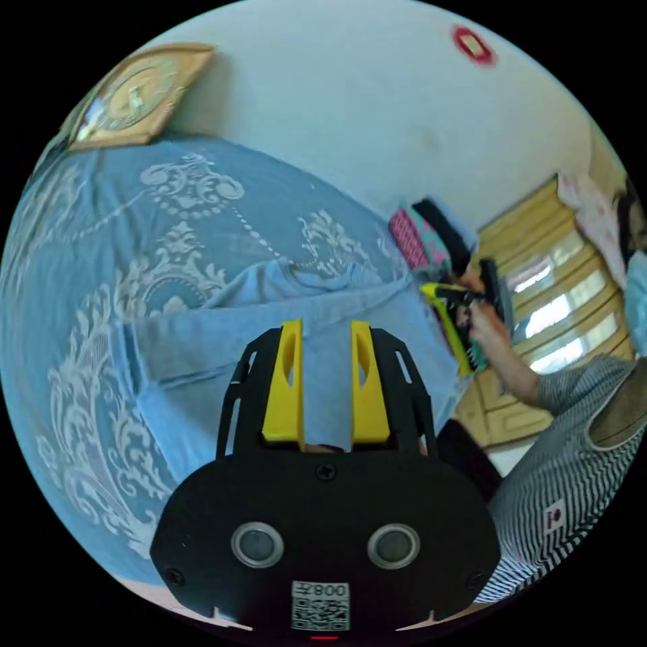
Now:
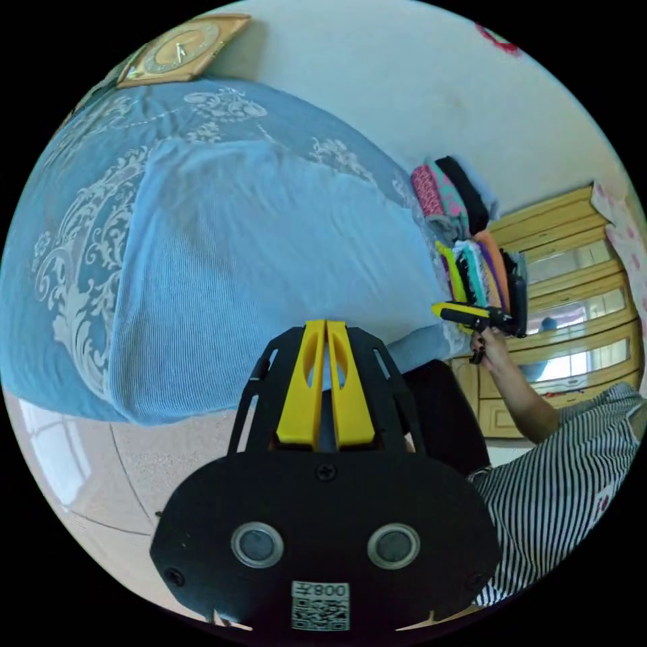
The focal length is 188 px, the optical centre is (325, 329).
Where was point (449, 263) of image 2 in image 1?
[440, 312]
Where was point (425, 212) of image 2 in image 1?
[410, 265]
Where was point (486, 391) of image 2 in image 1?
[491, 403]
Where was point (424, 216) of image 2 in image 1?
[410, 270]
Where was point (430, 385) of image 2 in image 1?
[444, 445]
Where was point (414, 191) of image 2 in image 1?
[396, 242]
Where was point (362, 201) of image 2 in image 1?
[364, 295]
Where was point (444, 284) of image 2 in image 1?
[440, 338]
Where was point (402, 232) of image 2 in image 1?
[400, 309]
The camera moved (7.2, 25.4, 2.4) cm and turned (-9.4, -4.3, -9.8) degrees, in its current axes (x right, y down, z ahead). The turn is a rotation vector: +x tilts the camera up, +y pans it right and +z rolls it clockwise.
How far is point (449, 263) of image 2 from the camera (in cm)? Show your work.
Same point in image 1: (440, 312)
Lens distortion: too large to triangulate
Estimated depth ≈ 92.2 cm
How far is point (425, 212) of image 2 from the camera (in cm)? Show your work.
Same point in image 1: (410, 265)
Lens distortion: too large to triangulate
Estimated depth ≈ 95.1 cm
